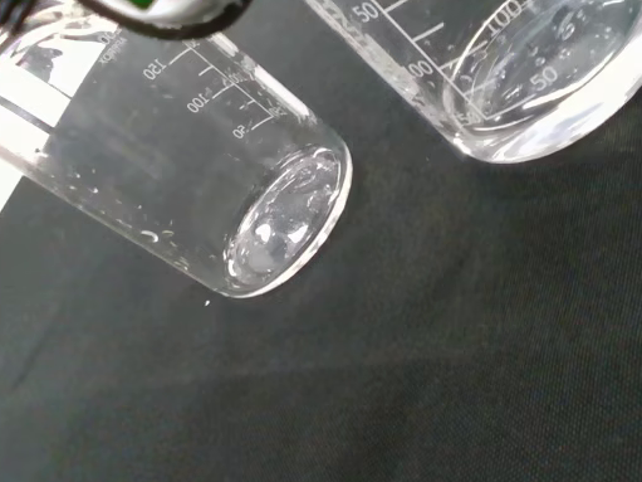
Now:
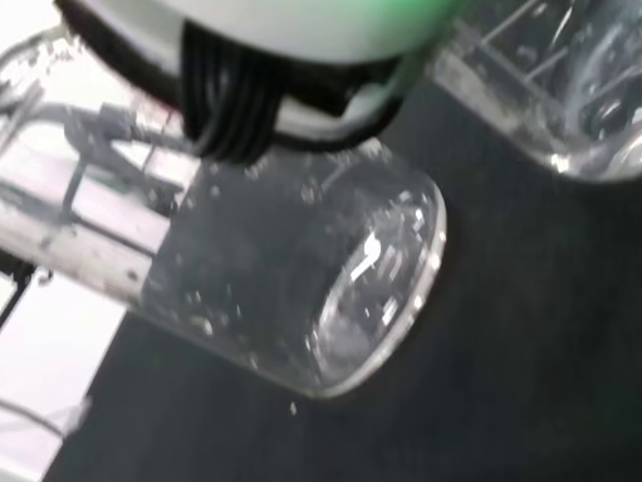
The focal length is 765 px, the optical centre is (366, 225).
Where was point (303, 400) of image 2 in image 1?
[217, 296]
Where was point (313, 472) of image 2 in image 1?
[222, 354]
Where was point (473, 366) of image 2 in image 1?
[358, 294]
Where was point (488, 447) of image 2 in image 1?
[362, 352]
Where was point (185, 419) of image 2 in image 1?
[94, 294]
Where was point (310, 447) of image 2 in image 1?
[220, 334]
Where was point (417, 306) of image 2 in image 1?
[321, 241]
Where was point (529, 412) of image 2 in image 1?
[394, 332]
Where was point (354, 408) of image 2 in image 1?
[261, 310]
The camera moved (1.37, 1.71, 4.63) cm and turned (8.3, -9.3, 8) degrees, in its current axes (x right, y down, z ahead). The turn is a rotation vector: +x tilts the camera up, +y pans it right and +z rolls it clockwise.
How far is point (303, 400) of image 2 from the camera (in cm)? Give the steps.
In image 1: (217, 296)
Lens distortion: small
Without the rotation = (217, 296) rotated by (-8.3, 9.3, -8) degrees = (360, 420)
Disparity in x = 360 - 303 = 57 px
Pixels from centre = 360 - 366 = -6 px
Depth = (focal length * move right - pixels from centre * move ahead) / disparity = (765 * 1.37 - (-6) * 4.63) / 57 = (1048.05 - (-27.78)) / 57 = 1075.83 / 57 = 18.9 cm
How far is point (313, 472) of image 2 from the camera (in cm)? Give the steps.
In image 1: (222, 354)
Lens distortion: small
Without the rotation = (222, 354) rotated by (-8.3, 9.3, -8) degrees = (372, 479)
Disparity in x = 372 - 313 = 59 px
Pixels from centre = 372 - 366 = 6 px
Depth = (focal length * move right - pixels from centre * move ahead) / disparity = (765 * 1.37 - 6 * 4.63) / 59 = (1048.05 - 27.78) / 59 = 1020.27 / 59 = 17.3 cm
